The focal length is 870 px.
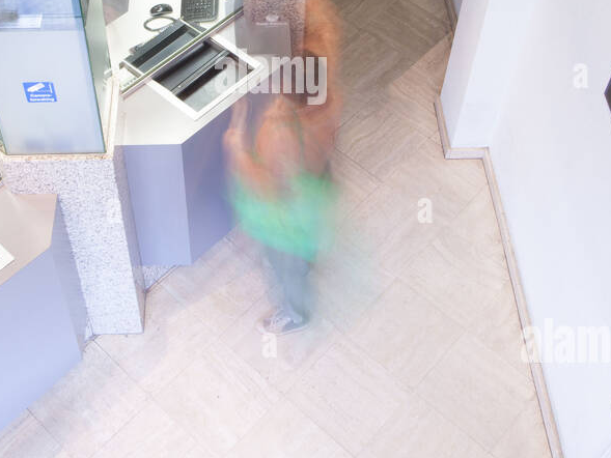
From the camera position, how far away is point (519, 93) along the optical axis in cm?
492

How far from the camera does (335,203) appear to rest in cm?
526

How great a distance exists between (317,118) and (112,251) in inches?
64.9

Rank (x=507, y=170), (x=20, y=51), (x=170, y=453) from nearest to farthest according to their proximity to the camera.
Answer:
(x=20, y=51)
(x=170, y=453)
(x=507, y=170)

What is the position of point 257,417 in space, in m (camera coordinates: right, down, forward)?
(-0.24, 0.92, 4.46)

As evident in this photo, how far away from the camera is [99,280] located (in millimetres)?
4414

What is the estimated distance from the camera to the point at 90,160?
12.6 feet

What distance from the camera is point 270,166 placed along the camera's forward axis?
4.96m

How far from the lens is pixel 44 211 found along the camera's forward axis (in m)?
3.97

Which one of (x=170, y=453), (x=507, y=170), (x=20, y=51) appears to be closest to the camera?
(x=20, y=51)

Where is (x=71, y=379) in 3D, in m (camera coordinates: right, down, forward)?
(-1.21, 0.77, 4.56)

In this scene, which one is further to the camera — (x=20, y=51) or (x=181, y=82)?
(x=181, y=82)

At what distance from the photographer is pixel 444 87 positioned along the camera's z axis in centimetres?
562

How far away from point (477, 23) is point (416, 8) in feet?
5.37

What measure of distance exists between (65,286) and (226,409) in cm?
102

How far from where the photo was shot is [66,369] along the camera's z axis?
451 cm

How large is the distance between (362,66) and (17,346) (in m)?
3.07

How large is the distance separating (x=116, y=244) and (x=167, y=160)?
0.48 m

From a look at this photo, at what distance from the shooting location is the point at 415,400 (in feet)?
15.0

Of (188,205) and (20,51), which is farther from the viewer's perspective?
(188,205)

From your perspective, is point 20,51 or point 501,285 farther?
point 501,285

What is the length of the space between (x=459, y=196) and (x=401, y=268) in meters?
0.67

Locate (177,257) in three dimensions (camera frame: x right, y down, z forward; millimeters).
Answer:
(-712, 153, 4864)
